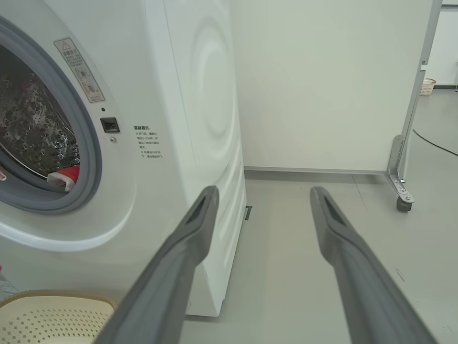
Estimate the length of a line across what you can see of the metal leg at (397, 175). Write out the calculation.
Actual size ≈ 26.3 cm
Edges: (393, 142), (403, 210)
Apparent size = √((403 - 393)² + (210 - 142)²) = 69 px
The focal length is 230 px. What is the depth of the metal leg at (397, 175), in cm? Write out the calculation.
Depth = focal length × actual size / apparent size = 230 × 26.3 / 69 = 87.7 cm
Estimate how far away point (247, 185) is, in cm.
105.9
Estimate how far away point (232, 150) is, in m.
0.662
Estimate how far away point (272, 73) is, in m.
0.800
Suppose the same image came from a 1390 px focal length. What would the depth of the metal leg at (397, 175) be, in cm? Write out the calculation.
Depth = focal length × actual size / apparent size = 1390 × 26.3 / 69 = 529.8 cm
